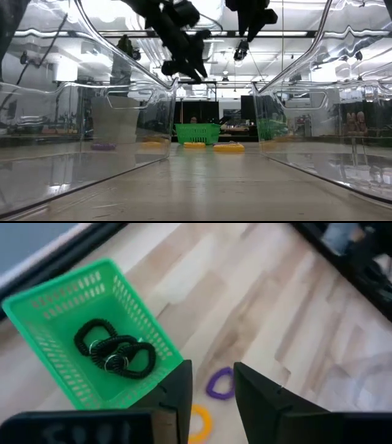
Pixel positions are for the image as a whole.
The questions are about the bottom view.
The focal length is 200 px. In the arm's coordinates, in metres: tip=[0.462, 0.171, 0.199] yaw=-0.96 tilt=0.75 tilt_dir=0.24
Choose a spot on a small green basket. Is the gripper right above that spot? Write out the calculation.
Small green basket: pixel (92, 303)
Going straight down, the gripper lands at: (163, 391)
Gap right in the picture ≈ -0.103 m
Gap up in the picture ≈ 0.110 m
Picture right, in the arm's axes = (cos(yaw), sin(yaw)) = (cos(-0.96), sin(-0.96)) = (0.574, -0.819)
Picture up, in the arm's axes = (-sin(yaw), cos(yaw)) = (0.819, 0.574)
Move = gap right × picture right + gap up × picture up = -0.103 × (0.574, -0.819) + 0.110 × (0.819, 0.574) = (0.031, 0.147) m
New position = tip + move = (0.462, 0.171) + (0.031, 0.147) = (0.493, 0.318) m
Distance to move = √(0.031² + 0.147²) = 0.150 m
Lined up (within 0.02 m)? 0.150 ≥ 0.02, so no
